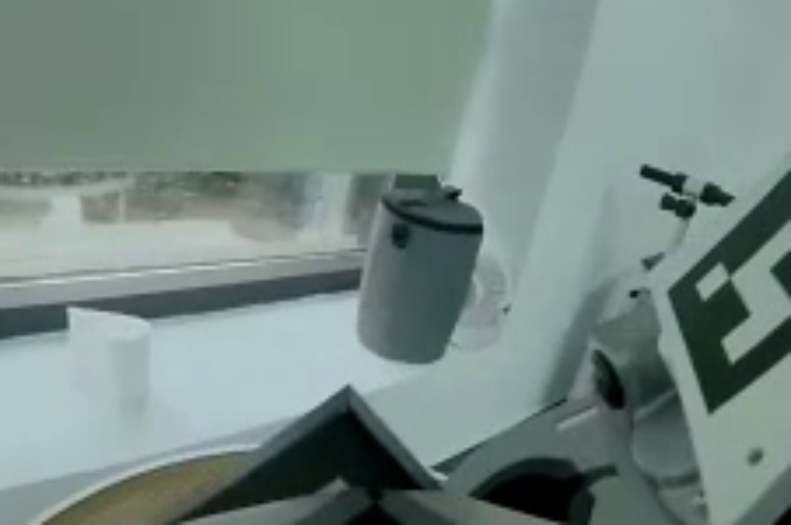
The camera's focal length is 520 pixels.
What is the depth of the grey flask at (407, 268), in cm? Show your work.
True span ≈ 19.7 cm
Edge pixels: (366, 261), (473, 280)
Apparent span = √((473 - 366)² + (280 - 261)²) = 109 px
Distance = focal length · true span / apparent span = 520 · 19.7 / 109 = 94.0 cm
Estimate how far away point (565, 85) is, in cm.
94.3
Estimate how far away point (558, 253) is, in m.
1.119
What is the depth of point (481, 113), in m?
1.070
